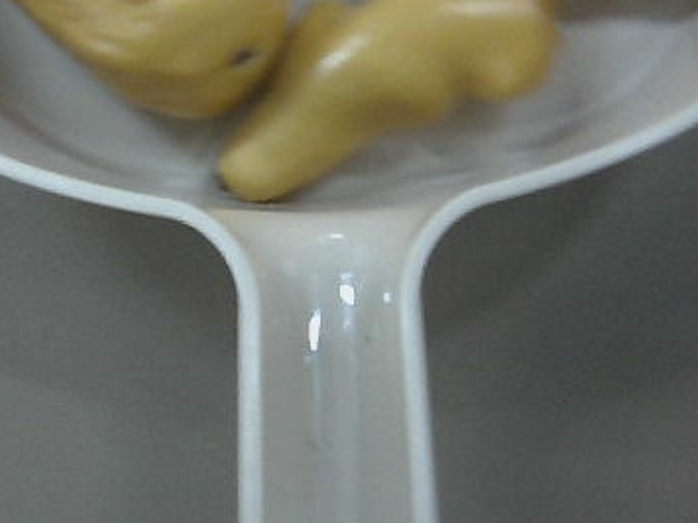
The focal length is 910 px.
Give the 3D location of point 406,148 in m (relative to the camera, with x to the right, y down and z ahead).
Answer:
(0.013, -0.026, 0.211)

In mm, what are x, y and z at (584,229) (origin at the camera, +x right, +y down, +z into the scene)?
(54, -8, 217)

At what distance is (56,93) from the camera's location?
0.206 meters

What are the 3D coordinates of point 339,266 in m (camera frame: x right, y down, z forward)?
(-0.002, 0.001, 0.162)

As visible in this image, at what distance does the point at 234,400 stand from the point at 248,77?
7.7cm

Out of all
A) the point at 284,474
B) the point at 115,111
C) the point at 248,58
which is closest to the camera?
the point at 284,474

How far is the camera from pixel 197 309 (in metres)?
0.215

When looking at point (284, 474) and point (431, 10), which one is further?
point (431, 10)

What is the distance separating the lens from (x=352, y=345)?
15.8 cm

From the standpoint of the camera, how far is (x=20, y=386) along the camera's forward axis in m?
0.214

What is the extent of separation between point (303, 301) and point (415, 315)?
0.020m

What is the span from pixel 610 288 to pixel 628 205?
0.020m

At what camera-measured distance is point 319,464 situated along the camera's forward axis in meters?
0.152

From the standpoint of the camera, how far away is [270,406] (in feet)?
0.502

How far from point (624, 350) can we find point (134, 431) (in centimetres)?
11.5

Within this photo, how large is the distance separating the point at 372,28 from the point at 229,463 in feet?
0.341

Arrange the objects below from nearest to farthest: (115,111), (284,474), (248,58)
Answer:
(284,474), (248,58), (115,111)

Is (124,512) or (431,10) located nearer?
(431,10)

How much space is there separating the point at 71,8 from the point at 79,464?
10.7cm

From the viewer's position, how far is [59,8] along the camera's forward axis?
0.167m

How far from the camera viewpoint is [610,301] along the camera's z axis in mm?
216

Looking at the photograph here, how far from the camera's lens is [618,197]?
0.217 meters
